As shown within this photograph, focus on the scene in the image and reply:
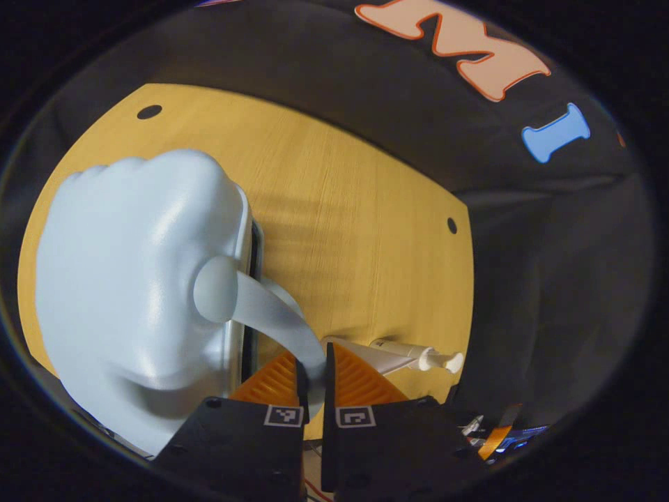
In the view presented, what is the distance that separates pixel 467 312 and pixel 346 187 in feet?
1.777

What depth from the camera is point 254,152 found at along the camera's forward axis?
35.5 centimetres

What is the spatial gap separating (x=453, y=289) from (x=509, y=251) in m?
0.312

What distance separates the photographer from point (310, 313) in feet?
1.111

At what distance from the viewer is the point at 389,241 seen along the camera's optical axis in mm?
462

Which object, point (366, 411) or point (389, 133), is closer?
point (366, 411)

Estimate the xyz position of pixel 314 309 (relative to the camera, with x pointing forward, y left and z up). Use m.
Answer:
(0.344, 0.031, -0.107)

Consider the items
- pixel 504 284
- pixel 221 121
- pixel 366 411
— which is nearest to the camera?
pixel 366 411

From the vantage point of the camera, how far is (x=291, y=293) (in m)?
0.330

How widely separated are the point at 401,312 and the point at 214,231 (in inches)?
16.79

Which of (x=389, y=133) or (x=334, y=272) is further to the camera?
(x=389, y=133)

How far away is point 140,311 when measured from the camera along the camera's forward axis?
0.064 meters

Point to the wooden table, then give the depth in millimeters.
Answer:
(357, 230), 425 millimeters

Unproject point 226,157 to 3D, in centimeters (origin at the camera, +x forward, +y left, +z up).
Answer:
(32.6, 18.7, 18.7)

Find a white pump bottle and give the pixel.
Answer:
(412, 355)

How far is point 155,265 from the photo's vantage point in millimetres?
70

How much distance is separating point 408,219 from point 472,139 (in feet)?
0.963

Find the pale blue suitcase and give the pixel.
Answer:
[134, 293]

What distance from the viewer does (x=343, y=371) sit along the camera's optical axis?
102 millimetres

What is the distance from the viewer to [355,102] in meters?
0.365
